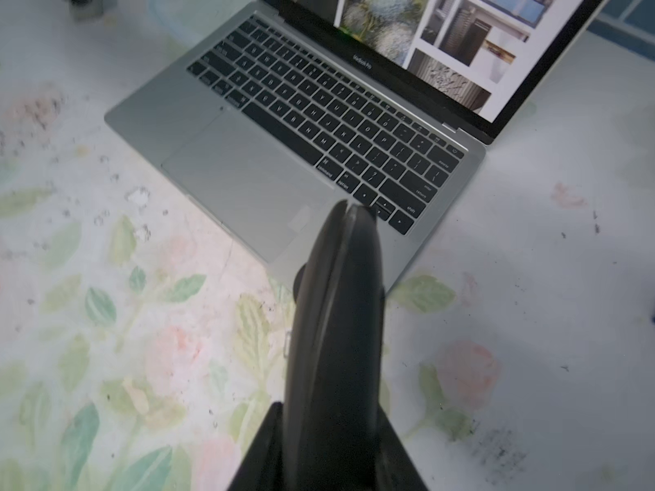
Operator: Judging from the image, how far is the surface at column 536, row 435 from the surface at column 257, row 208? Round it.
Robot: approx. 27 cm
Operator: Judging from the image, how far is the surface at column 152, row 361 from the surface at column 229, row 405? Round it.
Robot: approx. 7 cm
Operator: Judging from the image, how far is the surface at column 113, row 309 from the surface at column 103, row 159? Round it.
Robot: approx. 14 cm
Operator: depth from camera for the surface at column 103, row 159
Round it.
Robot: approx. 26 cm
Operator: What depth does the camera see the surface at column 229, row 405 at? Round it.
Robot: approx. 19 cm
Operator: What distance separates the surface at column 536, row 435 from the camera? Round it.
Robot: approx. 20 cm
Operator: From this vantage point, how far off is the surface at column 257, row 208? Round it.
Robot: approx. 24 cm
